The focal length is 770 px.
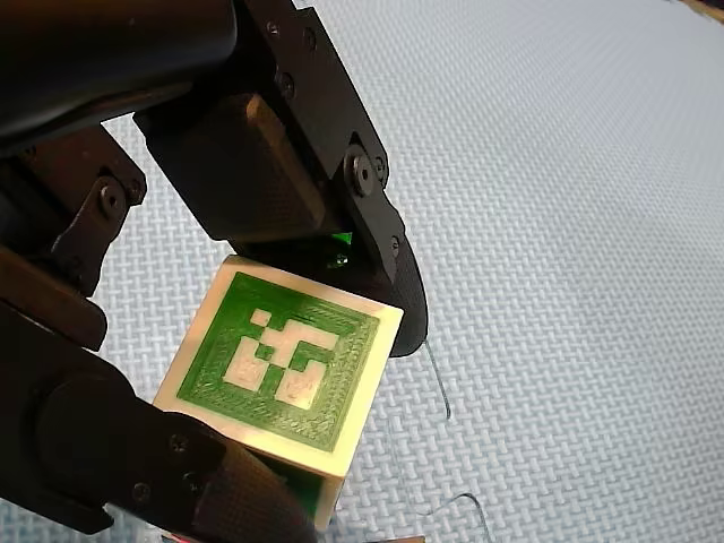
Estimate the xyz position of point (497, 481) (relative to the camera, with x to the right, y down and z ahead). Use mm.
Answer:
(53, 47, 202)

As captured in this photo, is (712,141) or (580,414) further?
(712,141)

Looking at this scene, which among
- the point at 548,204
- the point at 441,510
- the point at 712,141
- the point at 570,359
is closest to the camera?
the point at 441,510

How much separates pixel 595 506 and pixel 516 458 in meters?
0.03

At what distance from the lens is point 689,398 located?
233 mm

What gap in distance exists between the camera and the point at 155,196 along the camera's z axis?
256 mm

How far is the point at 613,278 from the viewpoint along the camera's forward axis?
268 millimetres

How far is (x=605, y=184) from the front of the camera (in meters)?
0.31

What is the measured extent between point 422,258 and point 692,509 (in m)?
0.13

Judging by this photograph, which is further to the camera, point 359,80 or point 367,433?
point 359,80

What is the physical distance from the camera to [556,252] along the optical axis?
0.890 ft

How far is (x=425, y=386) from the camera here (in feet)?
0.72

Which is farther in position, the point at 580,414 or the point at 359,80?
the point at 359,80

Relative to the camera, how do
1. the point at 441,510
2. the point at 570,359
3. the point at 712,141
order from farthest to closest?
the point at 712,141
the point at 570,359
the point at 441,510

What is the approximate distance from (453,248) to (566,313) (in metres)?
0.05

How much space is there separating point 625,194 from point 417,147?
9.8 cm

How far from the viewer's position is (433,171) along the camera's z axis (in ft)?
0.96

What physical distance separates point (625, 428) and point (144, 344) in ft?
0.49

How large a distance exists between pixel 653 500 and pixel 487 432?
5.9cm

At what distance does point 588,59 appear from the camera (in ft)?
1.32

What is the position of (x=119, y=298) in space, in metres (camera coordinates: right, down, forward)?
(-0.056, -0.004, 0.224)

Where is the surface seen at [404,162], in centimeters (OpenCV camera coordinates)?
(3.8, -5.7, 29.2)

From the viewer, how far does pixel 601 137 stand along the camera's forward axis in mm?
340
